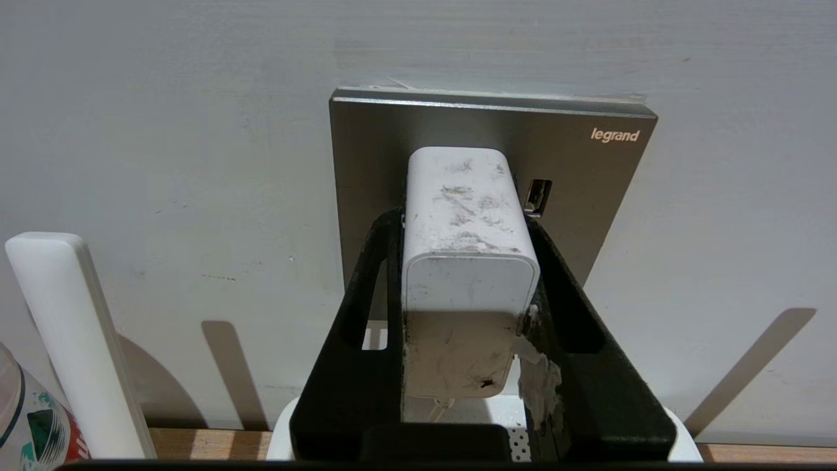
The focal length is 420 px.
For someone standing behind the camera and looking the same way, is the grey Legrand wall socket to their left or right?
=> Right
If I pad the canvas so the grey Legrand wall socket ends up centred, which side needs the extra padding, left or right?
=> Right
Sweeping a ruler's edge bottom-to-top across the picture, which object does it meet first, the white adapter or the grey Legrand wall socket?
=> The white adapter
